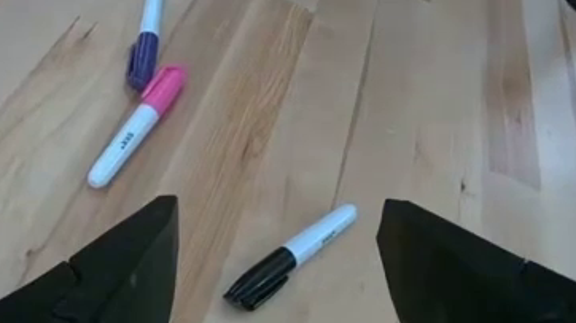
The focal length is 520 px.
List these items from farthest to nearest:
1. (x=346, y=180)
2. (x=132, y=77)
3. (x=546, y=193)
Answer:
(x=546, y=193)
(x=346, y=180)
(x=132, y=77)

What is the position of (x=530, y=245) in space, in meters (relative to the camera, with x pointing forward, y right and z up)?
(0.318, 0.140, -0.049)

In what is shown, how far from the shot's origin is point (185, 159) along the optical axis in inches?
10.35

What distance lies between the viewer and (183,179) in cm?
25.7

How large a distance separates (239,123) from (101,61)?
0.085 meters

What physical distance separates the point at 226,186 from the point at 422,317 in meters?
0.180

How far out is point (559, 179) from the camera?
36.3 cm

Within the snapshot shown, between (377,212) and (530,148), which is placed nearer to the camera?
(377,212)

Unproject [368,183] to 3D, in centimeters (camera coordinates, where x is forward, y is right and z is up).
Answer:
(29.9, 4.4, -1.2)

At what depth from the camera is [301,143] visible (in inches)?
11.71

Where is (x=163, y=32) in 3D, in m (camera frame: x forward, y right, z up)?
(0.306, -0.077, 0.079)

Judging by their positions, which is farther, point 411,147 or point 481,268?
point 411,147

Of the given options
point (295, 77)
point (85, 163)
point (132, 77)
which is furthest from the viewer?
point (295, 77)

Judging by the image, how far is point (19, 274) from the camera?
20.4cm

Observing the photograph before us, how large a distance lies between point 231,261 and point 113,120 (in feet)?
0.312

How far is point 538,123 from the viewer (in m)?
0.389

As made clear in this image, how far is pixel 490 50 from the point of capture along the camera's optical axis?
0.422m

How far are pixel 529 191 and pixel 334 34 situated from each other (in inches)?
6.40

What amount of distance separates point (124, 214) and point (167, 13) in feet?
0.469

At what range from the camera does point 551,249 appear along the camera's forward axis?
0.324m

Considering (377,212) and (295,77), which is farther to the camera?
(295,77)

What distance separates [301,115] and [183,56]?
0.079 m

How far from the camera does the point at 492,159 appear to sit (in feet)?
1.144
